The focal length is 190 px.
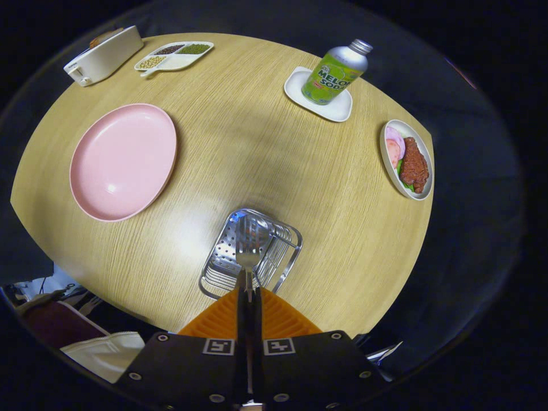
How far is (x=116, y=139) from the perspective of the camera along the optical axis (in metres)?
0.205

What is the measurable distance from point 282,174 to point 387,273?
0.319 metres

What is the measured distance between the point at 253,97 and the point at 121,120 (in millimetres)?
228

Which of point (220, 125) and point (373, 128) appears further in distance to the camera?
point (373, 128)

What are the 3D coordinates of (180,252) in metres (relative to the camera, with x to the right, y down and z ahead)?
(-0.134, 0.077, 0.237)

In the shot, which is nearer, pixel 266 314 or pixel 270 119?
pixel 266 314

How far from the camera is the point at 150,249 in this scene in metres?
0.226

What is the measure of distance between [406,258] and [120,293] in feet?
1.931

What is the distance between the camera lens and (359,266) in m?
0.303

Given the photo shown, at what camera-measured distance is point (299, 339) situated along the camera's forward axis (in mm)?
63

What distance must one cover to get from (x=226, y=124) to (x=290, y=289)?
0.316m

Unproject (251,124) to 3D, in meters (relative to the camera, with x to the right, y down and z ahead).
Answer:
(-0.031, -0.145, 0.266)

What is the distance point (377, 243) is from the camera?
0.312 metres

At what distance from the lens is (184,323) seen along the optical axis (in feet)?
0.757

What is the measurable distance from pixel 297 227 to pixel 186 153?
207 millimetres

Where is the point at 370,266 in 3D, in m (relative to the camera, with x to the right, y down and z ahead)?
(0.189, 0.129, 0.308)

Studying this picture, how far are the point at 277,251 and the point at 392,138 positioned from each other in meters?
0.338

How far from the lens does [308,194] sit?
28.2cm

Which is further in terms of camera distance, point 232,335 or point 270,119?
point 270,119

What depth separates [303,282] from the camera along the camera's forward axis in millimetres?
277

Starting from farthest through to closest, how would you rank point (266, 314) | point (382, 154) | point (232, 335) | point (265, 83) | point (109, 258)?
point (382, 154) → point (265, 83) → point (109, 258) → point (266, 314) → point (232, 335)

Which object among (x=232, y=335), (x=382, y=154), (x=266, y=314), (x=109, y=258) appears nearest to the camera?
(x=232, y=335)

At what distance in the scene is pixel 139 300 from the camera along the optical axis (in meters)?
0.214
